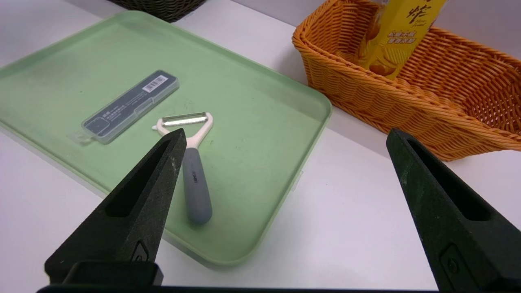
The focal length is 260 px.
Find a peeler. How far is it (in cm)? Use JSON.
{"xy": [195, 162], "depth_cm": 27.3}
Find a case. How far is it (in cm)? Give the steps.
Pixel: (130, 106)
Edges: (90, 136), (175, 77)
Span in pixels = √((175 - 90)² + (136 - 77)²) = 103 px
Real span ≈ 12.5 cm
Distance from the camera = focal length × real span / span in pixels = 260 × 12.5 / 103 = 31.6 cm
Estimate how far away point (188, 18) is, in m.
0.474
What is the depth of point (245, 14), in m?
0.508
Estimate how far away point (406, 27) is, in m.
0.304
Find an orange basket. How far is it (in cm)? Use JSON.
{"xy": [407, 106], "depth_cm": 29.2}
